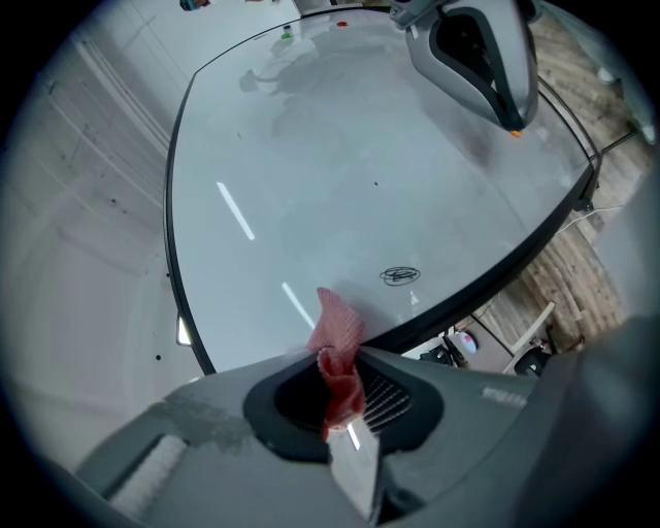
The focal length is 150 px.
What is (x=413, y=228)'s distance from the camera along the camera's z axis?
0.373ft

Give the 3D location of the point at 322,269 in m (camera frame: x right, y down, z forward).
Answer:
(-0.009, 0.002, 0.121)

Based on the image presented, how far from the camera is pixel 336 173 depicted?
12.7 centimetres

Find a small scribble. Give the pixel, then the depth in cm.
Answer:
(399,276), 11.3 cm

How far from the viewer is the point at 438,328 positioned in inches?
4.15

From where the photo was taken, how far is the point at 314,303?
0.124 metres

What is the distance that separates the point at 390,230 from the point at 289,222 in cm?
8.5

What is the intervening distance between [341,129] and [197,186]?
0.183 meters

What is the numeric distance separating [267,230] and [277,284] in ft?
0.158

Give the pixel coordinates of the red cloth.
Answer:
(339,329)

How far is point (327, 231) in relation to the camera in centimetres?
12.2

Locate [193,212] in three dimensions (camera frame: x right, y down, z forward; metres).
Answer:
(-0.166, -0.064, 0.141)

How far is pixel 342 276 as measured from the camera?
0.118 metres

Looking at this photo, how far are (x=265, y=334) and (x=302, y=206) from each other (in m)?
0.114

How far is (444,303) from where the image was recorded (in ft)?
0.348

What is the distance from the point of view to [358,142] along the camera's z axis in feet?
0.408
